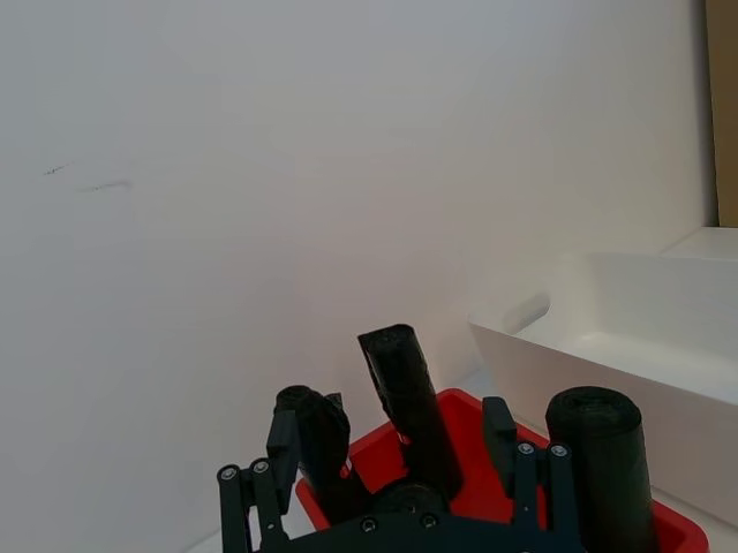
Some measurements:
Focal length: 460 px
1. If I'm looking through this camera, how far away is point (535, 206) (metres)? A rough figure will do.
0.62 metres
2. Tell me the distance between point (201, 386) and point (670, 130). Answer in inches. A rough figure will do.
31 inches
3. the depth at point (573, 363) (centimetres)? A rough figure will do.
36 centimetres
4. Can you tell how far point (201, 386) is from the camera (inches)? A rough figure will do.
17 inches
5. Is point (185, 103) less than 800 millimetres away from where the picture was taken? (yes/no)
yes
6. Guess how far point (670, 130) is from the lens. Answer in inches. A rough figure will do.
29 inches
